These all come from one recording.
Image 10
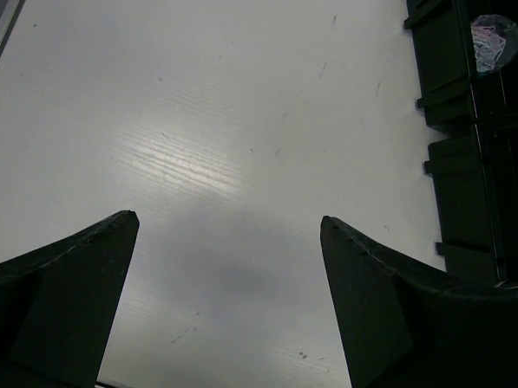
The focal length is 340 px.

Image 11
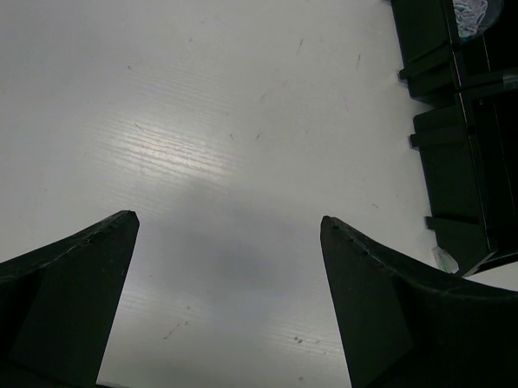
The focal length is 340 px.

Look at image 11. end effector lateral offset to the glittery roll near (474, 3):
22.7cm to the right.
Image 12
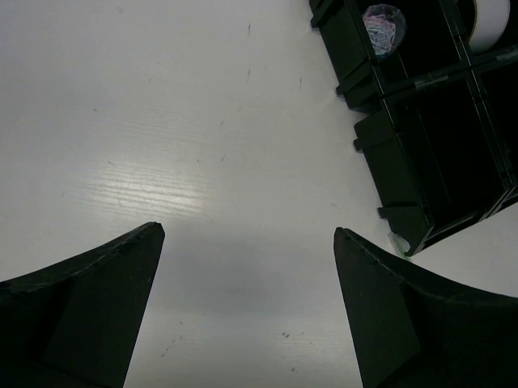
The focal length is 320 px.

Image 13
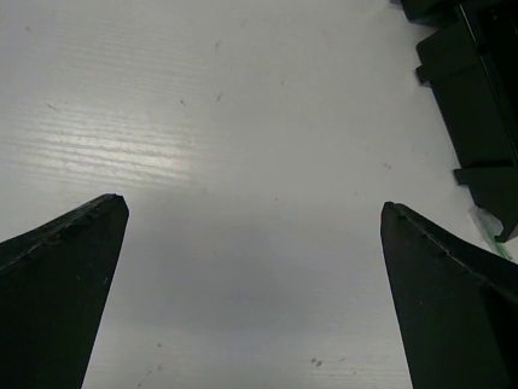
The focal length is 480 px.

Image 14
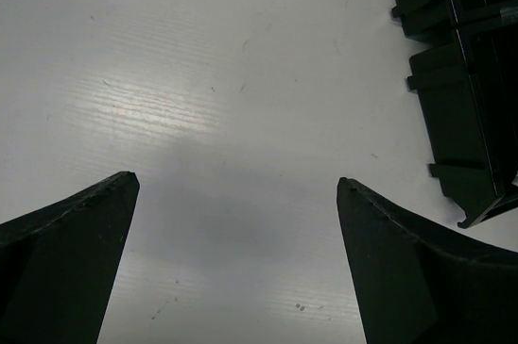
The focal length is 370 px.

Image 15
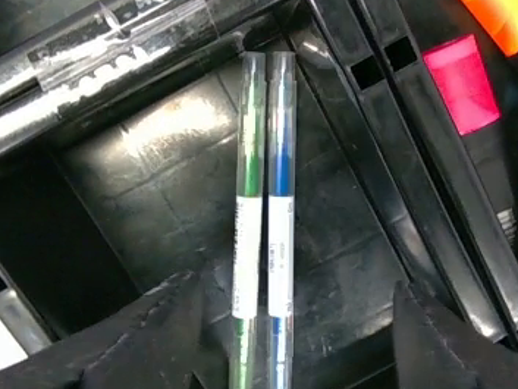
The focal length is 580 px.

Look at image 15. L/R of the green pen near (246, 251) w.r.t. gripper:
Left.
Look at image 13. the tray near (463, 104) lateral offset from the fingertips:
15.0cm to the right.
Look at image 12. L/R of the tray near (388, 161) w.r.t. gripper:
Right.
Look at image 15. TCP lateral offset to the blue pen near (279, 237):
0.9cm to the left.
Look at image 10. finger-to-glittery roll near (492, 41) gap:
35.4cm.
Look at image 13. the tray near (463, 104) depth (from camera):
35.6cm.
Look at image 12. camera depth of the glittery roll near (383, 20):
35.9cm.
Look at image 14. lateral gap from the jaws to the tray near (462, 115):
18.3cm to the right.
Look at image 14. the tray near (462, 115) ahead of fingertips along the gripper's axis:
13.3cm.
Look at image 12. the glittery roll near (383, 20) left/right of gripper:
Right.
